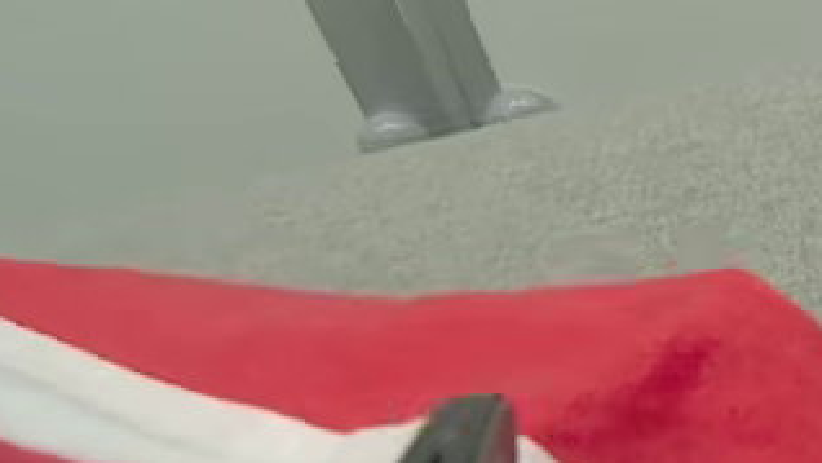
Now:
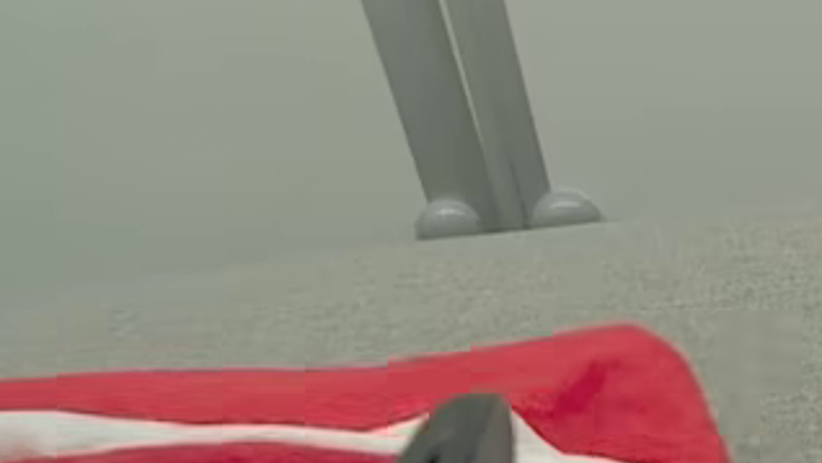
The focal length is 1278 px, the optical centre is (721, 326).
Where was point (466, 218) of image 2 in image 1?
[408, 129]
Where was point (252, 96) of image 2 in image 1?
[146, 16]
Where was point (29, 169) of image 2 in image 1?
out of view
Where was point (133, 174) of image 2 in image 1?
[31, 121]
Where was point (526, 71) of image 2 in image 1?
out of view
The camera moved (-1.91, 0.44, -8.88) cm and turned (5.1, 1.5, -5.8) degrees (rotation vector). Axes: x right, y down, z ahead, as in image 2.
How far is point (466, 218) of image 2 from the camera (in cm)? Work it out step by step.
Same point in image 1: (408, 129)
Lens distortion: small
With the camera's turn undone = (408, 129) rotated by (-5.1, -1.5, 5.8) degrees = (392, 211)
Parallax in x = 392 - 466 = -74 px
Pixels from centre = 392 - 721 = -329 px
Depth = (focal length * move right - pixels from centre * move ahead) / parallax = (1278 * (-1.91) - (-329) * (-8.88)) / (-74) = (-2440.98 - 2921.52) / (-74) = -5362.5 / (-74) = 72.5 cm
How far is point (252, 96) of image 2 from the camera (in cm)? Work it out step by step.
Same point in image 1: (146, 16)
Lens distortion: small
With the camera's turn undone = (146, 16) rotated by (-5.1, -1.5, 5.8) degrees = (145, 74)
Parallax in x = 145 - 252 = -107 px
Pixels from centre = 145 - 721 = -576 px
Depth = (focal length * move right - pixels from centre * move ahead) / parallax = (1278 * (-1.91) - (-576) * (-8.88)) / (-107) = (-2440.98 - 5114.88) / (-107) = -7555.86 / (-107) = 70.6 cm
